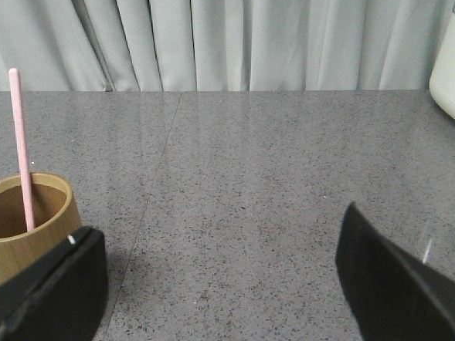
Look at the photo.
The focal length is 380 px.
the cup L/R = Left
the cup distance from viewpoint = 26 cm
